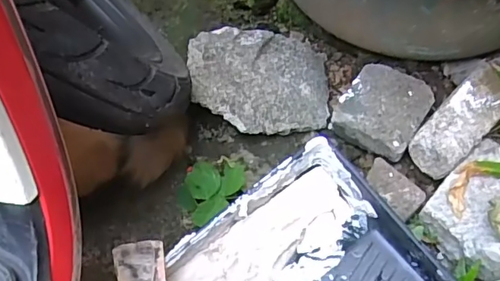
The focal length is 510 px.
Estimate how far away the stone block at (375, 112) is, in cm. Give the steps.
Opposite edges: (404, 73), (360, 147)
Physical size ≈ 11.8 cm
Size in the image = sqrt((404 - 360)^2 + (147 - 73)^2) = 86 px
Depth = focal length * physical size / size in the image = 510 * 11.8 / 86 = 70.0 cm
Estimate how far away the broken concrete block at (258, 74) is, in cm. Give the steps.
Opposite edges: (191, 78), (327, 79)
Physical size ≈ 19.4 cm
Size in the image = sqrt((327 - 191)^2 + (79 - 78)^2) = 136 px
Depth = focal length * physical size / size in the image = 510 * 19.4 / 136 = 72.8 cm
